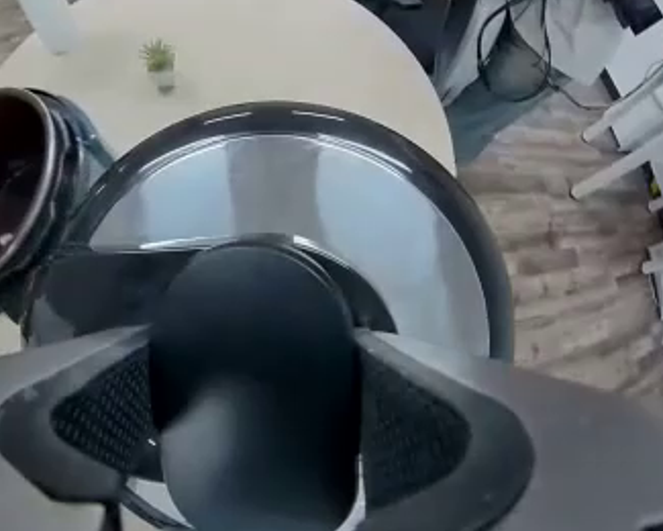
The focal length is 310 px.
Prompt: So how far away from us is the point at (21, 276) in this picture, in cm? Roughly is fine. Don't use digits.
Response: Eighteen centimetres.

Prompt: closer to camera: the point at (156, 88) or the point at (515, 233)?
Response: The point at (156, 88).

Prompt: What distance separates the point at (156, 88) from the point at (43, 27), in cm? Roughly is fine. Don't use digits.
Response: Thirty-one centimetres.

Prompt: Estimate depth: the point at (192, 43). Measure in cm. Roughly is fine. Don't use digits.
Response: Forty-five centimetres.

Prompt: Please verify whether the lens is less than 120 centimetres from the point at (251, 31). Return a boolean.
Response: True

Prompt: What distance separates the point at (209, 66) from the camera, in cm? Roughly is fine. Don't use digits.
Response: Forty-five centimetres.

